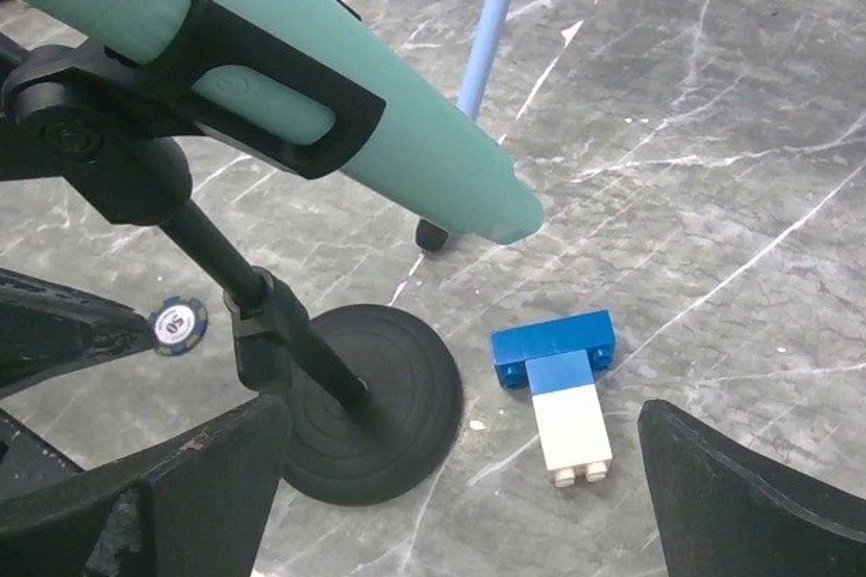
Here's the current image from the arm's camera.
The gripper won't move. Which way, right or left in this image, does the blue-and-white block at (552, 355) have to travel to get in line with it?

left

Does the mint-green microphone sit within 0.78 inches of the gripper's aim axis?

no

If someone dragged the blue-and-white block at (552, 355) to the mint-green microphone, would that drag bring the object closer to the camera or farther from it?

closer

